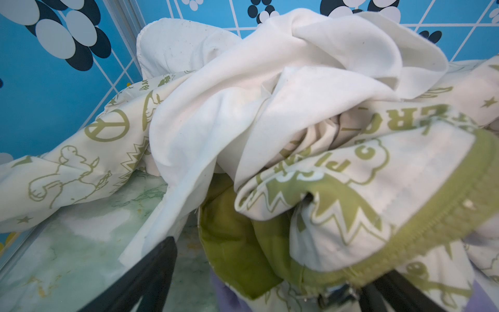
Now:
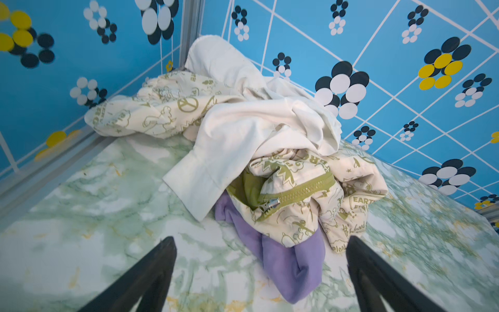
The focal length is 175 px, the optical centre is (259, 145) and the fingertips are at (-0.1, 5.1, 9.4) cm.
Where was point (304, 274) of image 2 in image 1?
out of view
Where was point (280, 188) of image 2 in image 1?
[341, 255]
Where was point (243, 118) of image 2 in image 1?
[203, 104]
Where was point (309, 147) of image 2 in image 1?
[376, 92]
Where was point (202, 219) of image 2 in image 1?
out of view
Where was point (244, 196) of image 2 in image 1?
[264, 258]
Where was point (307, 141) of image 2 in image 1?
[361, 80]
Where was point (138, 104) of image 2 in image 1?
[11, 167]
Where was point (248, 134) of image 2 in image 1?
[214, 128]
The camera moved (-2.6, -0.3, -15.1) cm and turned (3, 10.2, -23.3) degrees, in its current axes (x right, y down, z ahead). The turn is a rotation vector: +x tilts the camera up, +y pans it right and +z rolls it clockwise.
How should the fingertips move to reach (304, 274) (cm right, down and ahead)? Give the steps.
In image 1: out of view, so can't triangulate
Depth ~ 21.5 cm
Right of the camera ~ 5.5 cm
Down from the camera ~ 14.9 cm
Offset = (right, down, depth) - fingertips = (5.5, 14.9, 21.5) - (-0.1, 5.1, 9.4) = (5.6, 9.8, 12.1) cm
Would the fingertips close on that exact spot? no
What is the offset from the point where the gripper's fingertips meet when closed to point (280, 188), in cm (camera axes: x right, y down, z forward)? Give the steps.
In image 1: (341, 255)
Lens distortion: small
Corrected for the turn = (341, 255) rotated by (-3, -10.2, 23.3) degrees = (258, 281)
Shift in y = 281 - 188 = 93 px
Pixels from centre = 281 - 145 = 136 px
Depth = (focal length * move down - pixels from centre * move ahead) / shift = (175 * (-0.3) - 136 * (-15.1)) / 93 = (-52.5 - (-2053.6)) / 93 = 2001.1 / 93 = 21.5 cm
Right of the camera ~ 2.6 cm
Down from the camera ~ 5.0 cm
Offset = (right, down, depth) - fingertips = (2.6, 5.0, 21.5) - (-0.1, 5.1, 9.4) = (2.7, -0.1, 12.1) cm
Would the fingertips close on that exact spot? no
